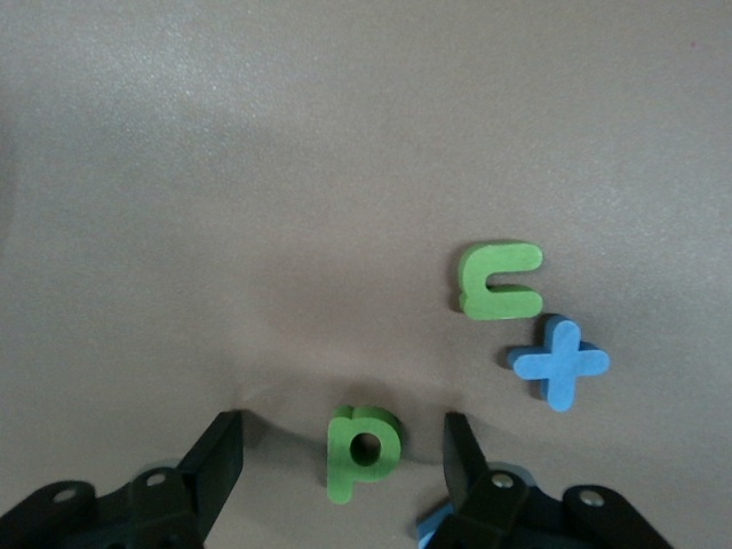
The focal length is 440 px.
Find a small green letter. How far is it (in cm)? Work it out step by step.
Pixel: (364, 458)
Opposite edges: (327, 455), (399, 455)
Apparent size = 399 - 327 = 72 px
Actual size ≈ 2.3 cm
Distance = focal length × actual size / apparent size = 440 × 2.3 / 72 = 14.1 cm
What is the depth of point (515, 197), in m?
0.136
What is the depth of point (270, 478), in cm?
15.5
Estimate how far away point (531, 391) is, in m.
0.147
